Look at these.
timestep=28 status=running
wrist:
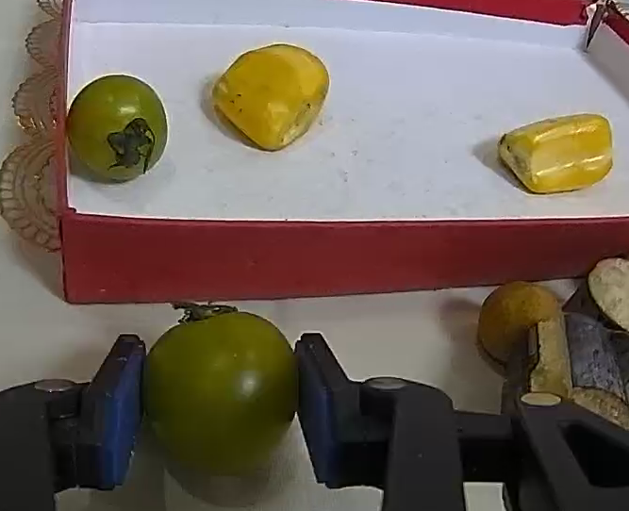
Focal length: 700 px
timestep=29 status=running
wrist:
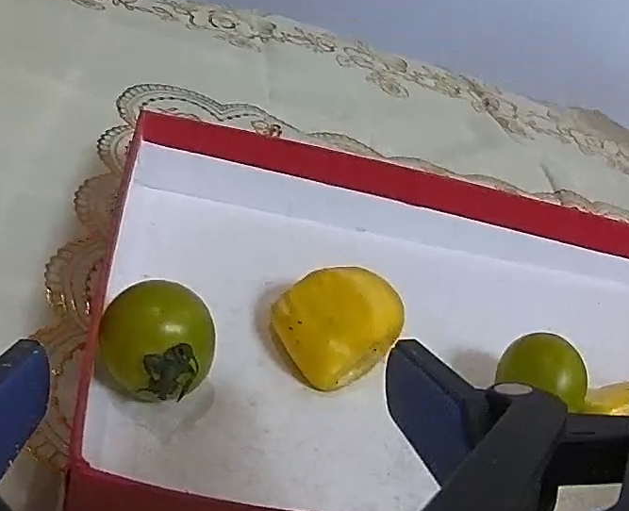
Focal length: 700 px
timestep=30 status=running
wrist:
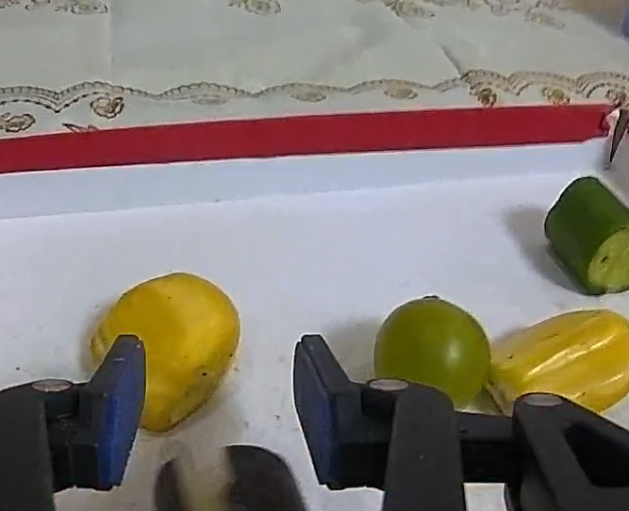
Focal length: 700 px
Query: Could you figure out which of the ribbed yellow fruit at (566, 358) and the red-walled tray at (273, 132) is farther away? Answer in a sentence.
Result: Of the ribbed yellow fruit at (566, 358) and the red-walled tray at (273, 132), the more distant from the viewpoint is the red-walled tray.
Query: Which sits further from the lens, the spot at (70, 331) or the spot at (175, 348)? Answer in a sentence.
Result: Given the spot at (175, 348) and the spot at (70, 331), the farther one from the lens is the spot at (70, 331).
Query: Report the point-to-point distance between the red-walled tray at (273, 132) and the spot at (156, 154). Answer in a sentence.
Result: The distance from the red-walled tray at (273, 132) to the spot at (156, 154) is 2 in.
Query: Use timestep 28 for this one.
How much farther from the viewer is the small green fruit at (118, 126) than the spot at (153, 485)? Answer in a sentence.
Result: The small green fruit at (118, 126) is more remote from the camera than the spot at (153, 485) by 2 in.
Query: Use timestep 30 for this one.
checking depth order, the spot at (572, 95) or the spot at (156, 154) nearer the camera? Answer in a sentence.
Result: Between the spot at (572, 95) and the spot at (156, 154), the lens is nearest to the spot at (156, 154).
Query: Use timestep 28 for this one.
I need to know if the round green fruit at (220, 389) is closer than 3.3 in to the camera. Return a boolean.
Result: False
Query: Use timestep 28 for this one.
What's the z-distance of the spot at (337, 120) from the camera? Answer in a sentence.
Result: In camera coordinates, the spot at (337, 120) has a depth of 11 in.
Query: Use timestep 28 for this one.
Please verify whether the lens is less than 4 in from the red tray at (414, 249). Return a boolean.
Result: False
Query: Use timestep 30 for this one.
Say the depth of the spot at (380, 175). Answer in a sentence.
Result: The range from the camera to the spot at (380, 175) is 12 in.
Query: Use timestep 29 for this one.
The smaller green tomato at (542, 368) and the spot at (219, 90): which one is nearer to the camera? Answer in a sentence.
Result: Looking at the smaller green tomato at (542, 368) and the spot at (219, 90), what sits nearer the lens is the smaller green tomato at (542, 368).
